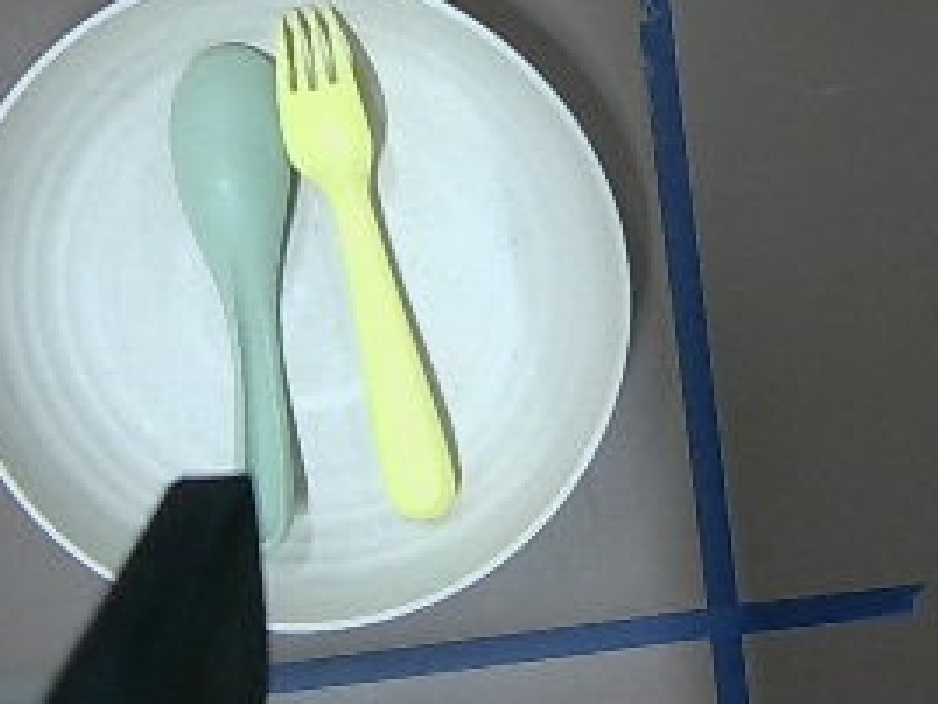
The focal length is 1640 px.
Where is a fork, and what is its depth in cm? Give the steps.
Location: (316, 89)
Edges: (297, 12), (424, 519)
Size in the image = sqrt((424 - 297)^2 + (519 - 12)^2) = 523 px
Real size: about 15.5 cm
Distance = focal length * real size / size in the image = 1640 * 15.5 / 523 = 48.6 cm
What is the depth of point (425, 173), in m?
0.49
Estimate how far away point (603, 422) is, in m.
0.49
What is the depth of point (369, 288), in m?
0.48
